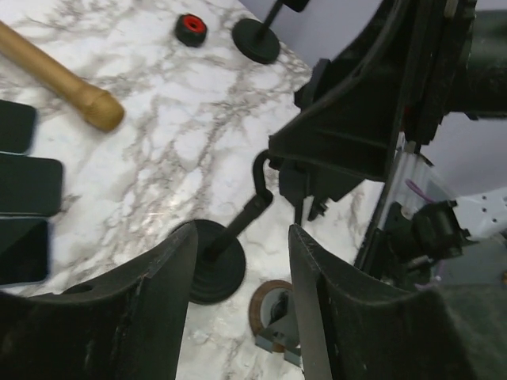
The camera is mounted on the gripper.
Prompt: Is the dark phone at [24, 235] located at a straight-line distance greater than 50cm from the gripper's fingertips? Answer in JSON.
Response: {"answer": false}

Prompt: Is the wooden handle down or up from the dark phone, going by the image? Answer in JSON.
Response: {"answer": "up"}

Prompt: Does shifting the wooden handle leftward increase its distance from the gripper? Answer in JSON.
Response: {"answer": true}

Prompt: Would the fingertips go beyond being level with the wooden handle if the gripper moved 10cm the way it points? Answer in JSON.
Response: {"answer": false}

